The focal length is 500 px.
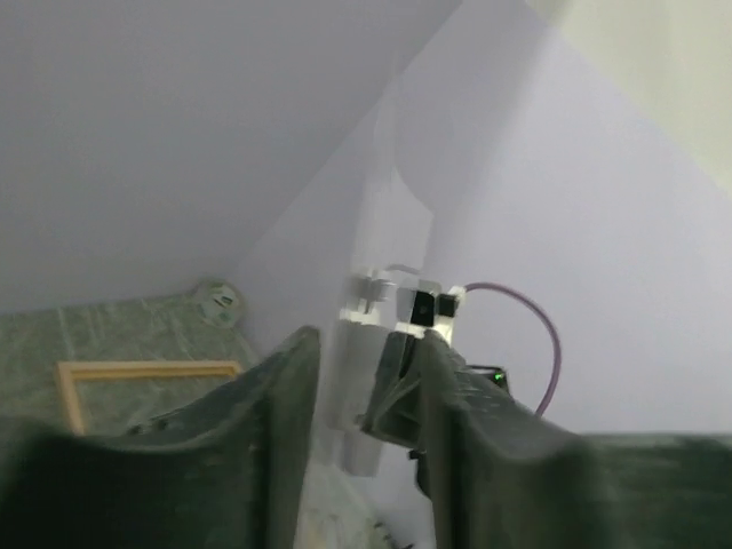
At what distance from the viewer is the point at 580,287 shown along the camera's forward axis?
2.814ft

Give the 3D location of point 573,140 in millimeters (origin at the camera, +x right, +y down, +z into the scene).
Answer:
(365, -236, 850)

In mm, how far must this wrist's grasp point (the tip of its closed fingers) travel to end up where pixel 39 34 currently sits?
541

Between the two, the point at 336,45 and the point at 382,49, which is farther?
the point at 382,49

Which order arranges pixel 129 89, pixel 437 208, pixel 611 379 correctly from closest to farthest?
pixel 129 89 → pixel 611 379 → pixel 437 208

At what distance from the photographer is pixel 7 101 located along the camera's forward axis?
53.2cm

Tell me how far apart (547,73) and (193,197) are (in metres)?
0.655

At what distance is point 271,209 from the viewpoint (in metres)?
1.061

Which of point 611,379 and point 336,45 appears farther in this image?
point 611,379

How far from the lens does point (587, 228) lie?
848mm

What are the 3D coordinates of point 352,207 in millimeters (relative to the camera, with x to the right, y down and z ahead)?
(-26, -138, 1026)

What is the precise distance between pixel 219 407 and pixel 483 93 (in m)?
0.926

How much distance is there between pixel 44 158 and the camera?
0.611m

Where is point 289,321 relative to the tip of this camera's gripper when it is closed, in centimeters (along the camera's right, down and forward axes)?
(-16.8, 8.7, 95.8)

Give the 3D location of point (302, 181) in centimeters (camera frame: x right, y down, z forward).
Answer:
(-13.2, -19.6, 104.8)

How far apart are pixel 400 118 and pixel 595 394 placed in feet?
2.075

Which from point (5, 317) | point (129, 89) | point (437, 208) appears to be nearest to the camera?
point (129, 89)

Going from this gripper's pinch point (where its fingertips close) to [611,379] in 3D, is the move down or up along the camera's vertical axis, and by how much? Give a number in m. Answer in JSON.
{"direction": "down", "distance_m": 0.166}

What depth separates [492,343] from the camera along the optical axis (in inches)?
36.30

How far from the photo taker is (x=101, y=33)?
0.538 meters

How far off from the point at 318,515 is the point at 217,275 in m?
0.554

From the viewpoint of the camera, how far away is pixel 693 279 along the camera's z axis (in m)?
0.792

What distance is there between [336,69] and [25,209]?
503 millimetres

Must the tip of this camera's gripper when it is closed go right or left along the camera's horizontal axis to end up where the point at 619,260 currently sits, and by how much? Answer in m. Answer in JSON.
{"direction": "right", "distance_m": 0.438}

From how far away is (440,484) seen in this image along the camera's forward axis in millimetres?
93

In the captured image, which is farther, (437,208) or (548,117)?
(437,208)

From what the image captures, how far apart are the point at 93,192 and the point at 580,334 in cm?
81.1
